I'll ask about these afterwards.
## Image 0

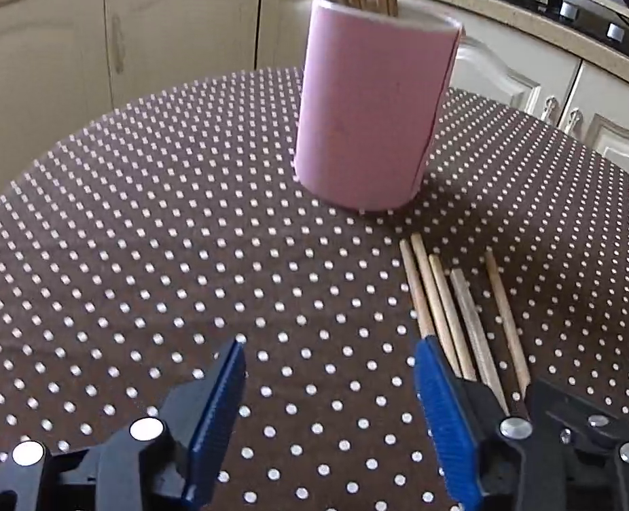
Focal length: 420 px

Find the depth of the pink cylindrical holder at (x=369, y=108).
19.9 centimetres
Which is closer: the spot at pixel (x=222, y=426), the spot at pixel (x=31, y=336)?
the spot at pixel (x=222, y=426)
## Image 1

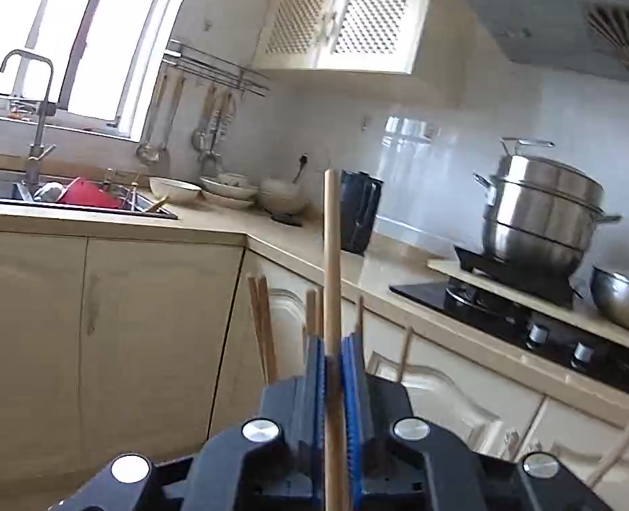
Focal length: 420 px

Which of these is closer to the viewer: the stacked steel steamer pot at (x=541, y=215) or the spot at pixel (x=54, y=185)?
the stacked steel steamer pot at (x=541, y=215)
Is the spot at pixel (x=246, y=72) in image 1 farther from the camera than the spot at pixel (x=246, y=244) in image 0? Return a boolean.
true
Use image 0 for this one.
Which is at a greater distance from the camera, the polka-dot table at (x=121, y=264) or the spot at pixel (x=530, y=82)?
the spot at pixel (x=530, y=82)
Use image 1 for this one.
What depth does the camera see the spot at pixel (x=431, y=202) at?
139.7 centimetres
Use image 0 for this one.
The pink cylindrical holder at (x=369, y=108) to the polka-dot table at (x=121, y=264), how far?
14.6 centimetres
